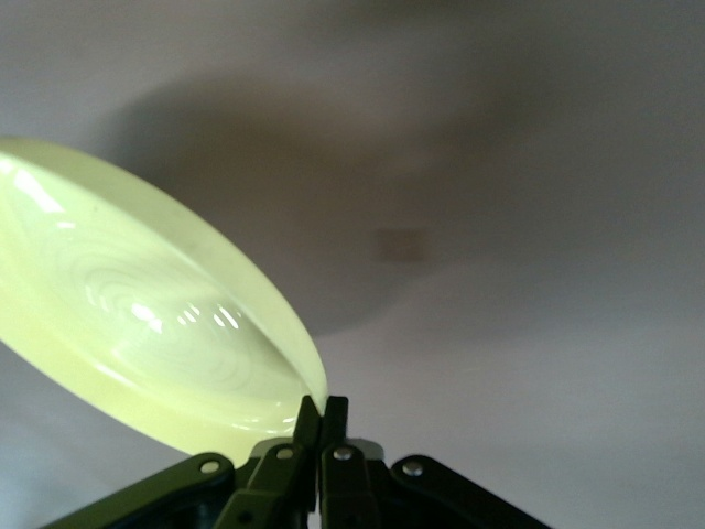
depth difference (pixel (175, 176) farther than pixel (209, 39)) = 54 millimetres
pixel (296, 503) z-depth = 109 millimetres
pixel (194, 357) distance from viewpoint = 194 millimetres
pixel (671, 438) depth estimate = 290 millimetres
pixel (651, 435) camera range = 293 millimetres
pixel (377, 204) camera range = 234 millimetres
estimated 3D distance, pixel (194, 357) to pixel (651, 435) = 306 millimetres
